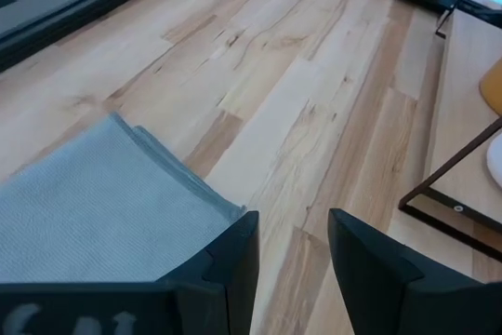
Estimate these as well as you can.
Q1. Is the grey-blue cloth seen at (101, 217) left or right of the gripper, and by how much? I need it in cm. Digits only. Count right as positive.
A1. -13.1

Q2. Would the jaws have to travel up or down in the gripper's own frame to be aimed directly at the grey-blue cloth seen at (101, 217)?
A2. down

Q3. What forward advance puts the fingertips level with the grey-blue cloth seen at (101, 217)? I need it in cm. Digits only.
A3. 9.9

